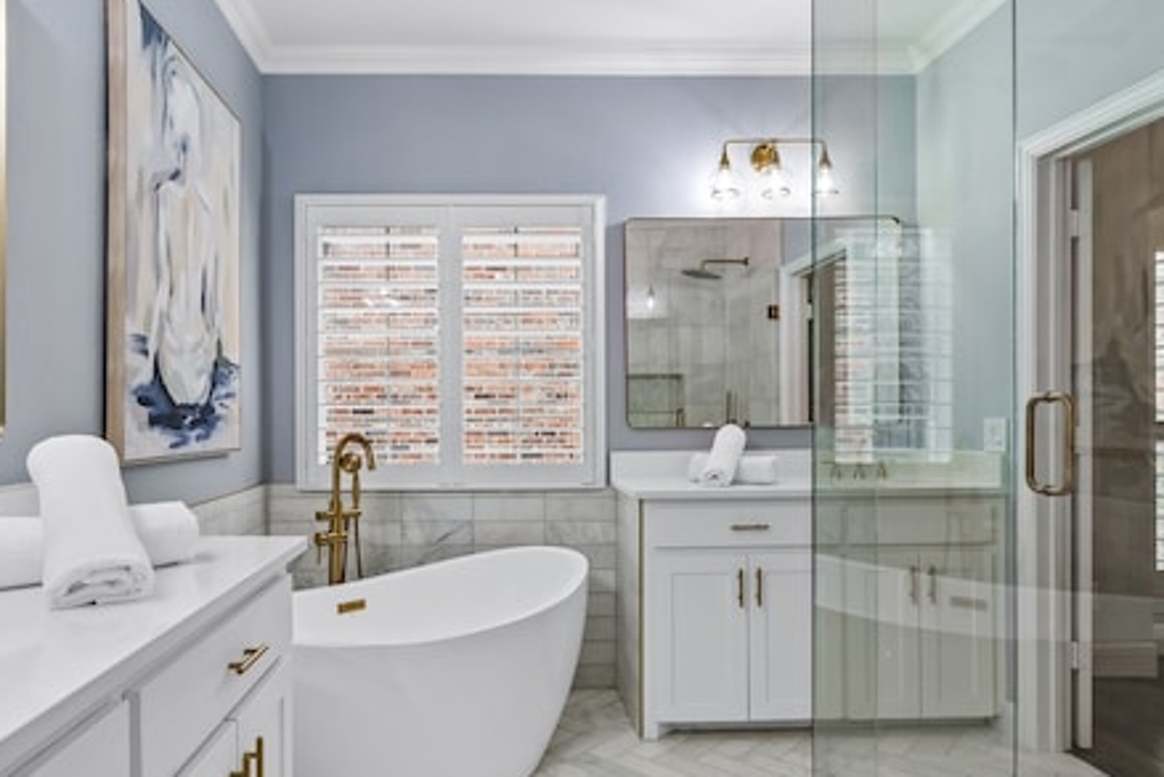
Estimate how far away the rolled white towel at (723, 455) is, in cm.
293.0
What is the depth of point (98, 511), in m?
1.10
